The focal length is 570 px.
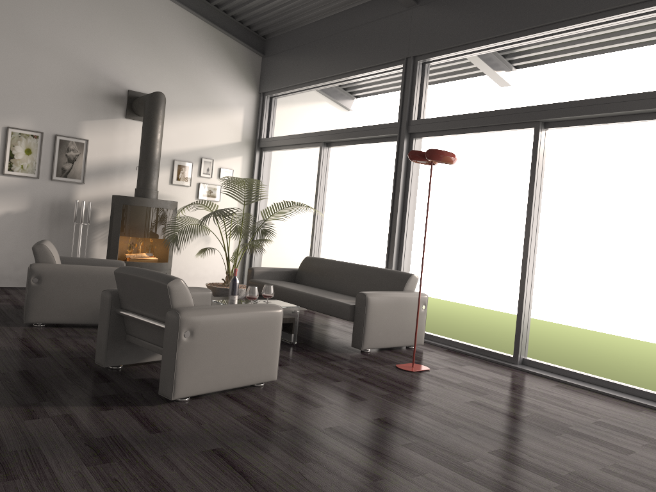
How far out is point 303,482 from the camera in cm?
242

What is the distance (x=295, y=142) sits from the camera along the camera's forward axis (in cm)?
805

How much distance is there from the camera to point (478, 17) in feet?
18.5

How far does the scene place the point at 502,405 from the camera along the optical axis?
3.84 meters

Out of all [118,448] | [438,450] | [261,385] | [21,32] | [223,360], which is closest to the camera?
[118,448]

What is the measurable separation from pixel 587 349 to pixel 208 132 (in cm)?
580

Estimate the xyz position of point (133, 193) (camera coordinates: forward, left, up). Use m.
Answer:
(7.77, 2.66, 0.42)

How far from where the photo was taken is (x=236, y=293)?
533cm

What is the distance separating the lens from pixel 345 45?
7256mm

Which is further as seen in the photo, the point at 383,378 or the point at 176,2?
the point at 176,2

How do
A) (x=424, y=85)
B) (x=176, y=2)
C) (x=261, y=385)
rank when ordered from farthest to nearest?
(x=176, y=2)
(x=424, y=85)
(x=261, y=385)

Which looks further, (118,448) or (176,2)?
(176,2)

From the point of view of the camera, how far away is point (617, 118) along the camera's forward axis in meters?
4.64

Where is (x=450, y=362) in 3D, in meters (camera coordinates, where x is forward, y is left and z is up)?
(5.03, -1.08, -1.23)

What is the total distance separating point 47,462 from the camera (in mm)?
2383

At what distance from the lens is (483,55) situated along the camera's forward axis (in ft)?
23.5

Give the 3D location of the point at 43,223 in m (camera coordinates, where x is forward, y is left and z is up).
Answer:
(7.10, 3.55, 0.01)

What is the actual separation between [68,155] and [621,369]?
6.76 meters

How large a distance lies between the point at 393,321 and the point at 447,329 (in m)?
1.82

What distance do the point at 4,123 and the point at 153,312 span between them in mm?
4628

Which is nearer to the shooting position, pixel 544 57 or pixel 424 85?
pixel 424 85

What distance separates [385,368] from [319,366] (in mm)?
564

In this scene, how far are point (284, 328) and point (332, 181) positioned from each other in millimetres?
4989
